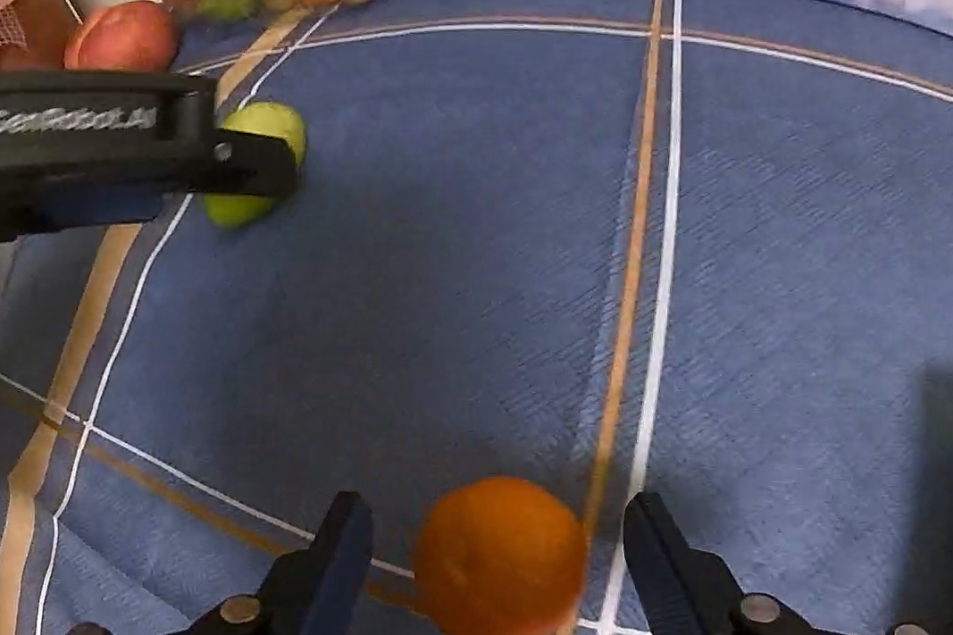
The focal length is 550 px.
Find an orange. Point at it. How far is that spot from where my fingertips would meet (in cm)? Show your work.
Where the fingertips would meet: at (498, 512), depth ~ 12.9 cm
Orange: at (497, 561), depth ~ 10.1 cm
Forward = object depth - fingertip depth = 10.1 - 12.9 = -2.8 cm
Right of the fingertips ~ 0.0 cm
Down from the fingertips ~ 0.2 cm
Total distance = sqrt(forward**2 + right**2 + down**2) = sqrt((-2.8)**2 + 0.0**2 + 0.2**2) = 2.8 cm
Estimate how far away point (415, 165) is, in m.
0.186
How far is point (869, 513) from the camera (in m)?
0.112
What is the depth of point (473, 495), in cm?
11.0
